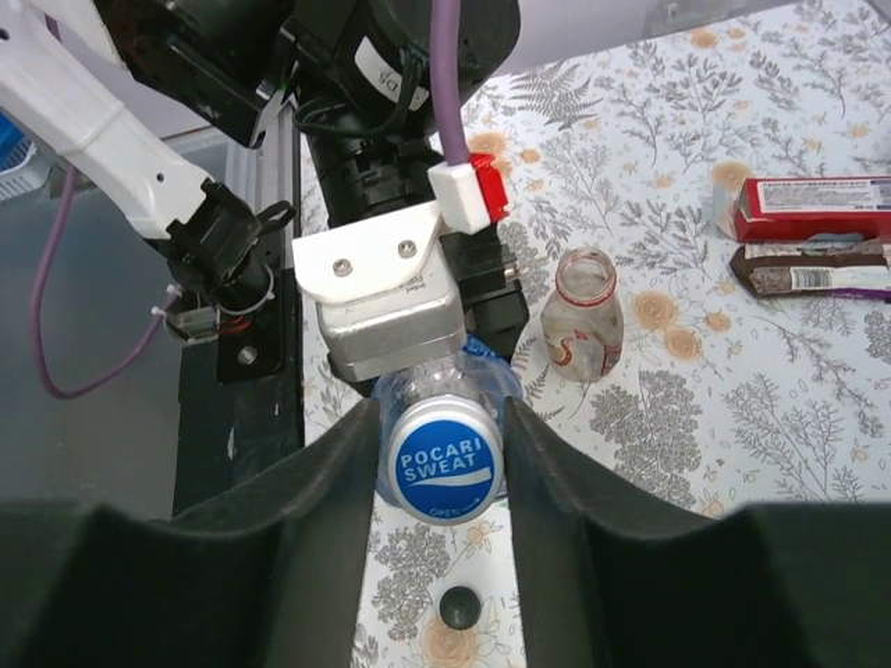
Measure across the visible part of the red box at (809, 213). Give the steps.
Actual size ≈ 5.5 cm
Opposite edges: (809, 179), (810, 240)
Size in pixels = sqrt((810 - 809)^2 + (240 - 179)^2) = 61 px
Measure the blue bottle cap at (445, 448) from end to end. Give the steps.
Actual size ≈ 3.1 cm
Opposite edges: (445, 395), (445, 525)
Size in pixels = 525 - 395 = 130 px
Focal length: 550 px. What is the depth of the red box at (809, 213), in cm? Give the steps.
Depth = focal length * actual size / size in pixels = 550 * 5.5 / 61 = 49.6 cm
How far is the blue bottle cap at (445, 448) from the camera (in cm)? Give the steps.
Depth = focal length * actual size / size in pixels = 550 * 3.1 / 130 = 13.1 cm
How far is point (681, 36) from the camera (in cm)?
66.9
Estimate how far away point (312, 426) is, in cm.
50.3
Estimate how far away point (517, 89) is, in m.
0.674
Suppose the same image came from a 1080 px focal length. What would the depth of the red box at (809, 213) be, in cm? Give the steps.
Depth = focal length * actual size / size in pixels = 1080 * 5.5 / 61 = 97.4 cm
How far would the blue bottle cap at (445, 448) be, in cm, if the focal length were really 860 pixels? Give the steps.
Depth = focal length * actual size / size in pixels = 860 * 3.1 / 130 = 20.5 cm
